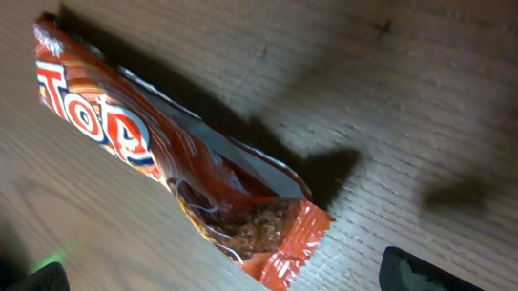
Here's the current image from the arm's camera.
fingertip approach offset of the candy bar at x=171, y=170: 3.7 centimeters
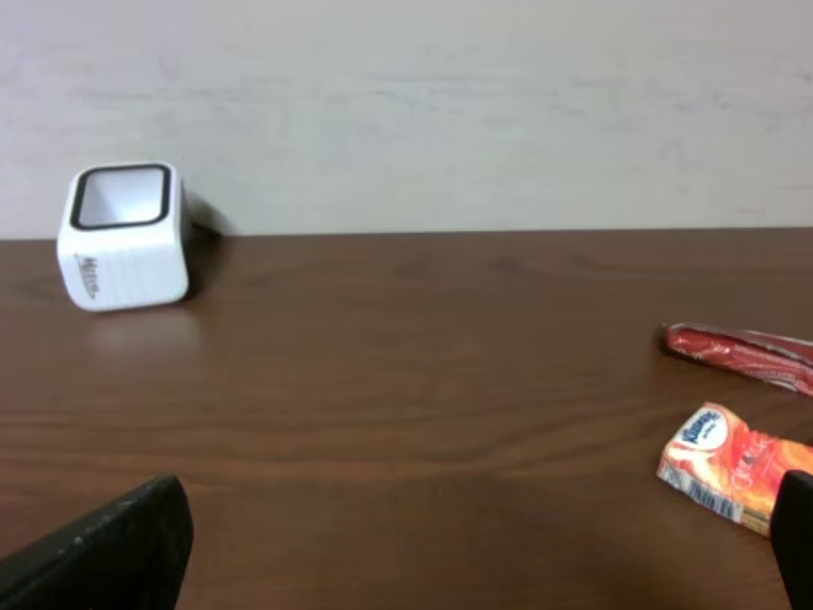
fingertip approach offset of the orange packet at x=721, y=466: 17.4 centimeters
